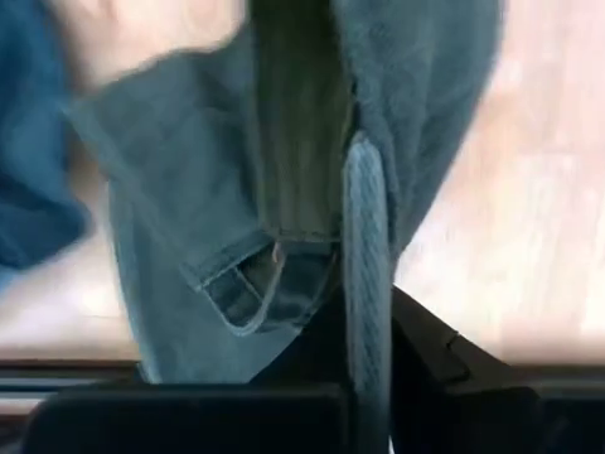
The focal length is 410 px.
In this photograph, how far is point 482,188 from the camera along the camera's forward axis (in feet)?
0.769

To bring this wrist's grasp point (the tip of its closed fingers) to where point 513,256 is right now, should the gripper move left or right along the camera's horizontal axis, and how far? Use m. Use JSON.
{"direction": "right", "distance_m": 0.116}

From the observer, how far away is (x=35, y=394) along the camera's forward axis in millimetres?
341

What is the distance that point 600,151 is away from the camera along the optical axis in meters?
0.216

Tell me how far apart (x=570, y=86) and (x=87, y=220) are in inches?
10.68

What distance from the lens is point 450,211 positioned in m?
0.243

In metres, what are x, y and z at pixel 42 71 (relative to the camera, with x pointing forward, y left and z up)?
(0.215, 0.134, 0.080)

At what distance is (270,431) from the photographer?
3.6cm

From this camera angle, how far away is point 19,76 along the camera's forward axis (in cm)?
22.1

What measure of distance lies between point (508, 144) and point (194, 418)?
23.4cm

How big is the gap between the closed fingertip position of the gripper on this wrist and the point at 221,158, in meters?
0.073

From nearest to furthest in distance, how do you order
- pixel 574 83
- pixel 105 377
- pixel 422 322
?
pixel 422 322, pixel 574 83, pixel 105 377

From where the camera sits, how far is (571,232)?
23.6 cm

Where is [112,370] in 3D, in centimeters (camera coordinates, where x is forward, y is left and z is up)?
(32.2, 14.7, -11.2)

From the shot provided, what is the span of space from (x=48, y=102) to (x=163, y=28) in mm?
72

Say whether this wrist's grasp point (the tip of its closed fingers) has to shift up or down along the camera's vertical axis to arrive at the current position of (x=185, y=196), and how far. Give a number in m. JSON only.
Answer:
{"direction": "up", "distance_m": 0.030}

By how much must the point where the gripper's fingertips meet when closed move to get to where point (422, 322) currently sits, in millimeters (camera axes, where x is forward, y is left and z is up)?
(-29, -8, 0)

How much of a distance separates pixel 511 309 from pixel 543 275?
0.031 meters

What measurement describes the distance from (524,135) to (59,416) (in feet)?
0.797

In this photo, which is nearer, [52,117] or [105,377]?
[52,117]

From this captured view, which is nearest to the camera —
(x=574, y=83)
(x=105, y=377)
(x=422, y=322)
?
(x=422, y=322)

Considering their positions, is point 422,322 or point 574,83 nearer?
point 422,322

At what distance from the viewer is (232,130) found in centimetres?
14.8

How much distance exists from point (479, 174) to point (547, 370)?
5.98 inches

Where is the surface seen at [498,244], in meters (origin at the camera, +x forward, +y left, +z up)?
(0.246, -0.121, -0.011)

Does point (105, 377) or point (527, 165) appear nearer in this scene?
point (527, 165)

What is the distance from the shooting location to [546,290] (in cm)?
25.2
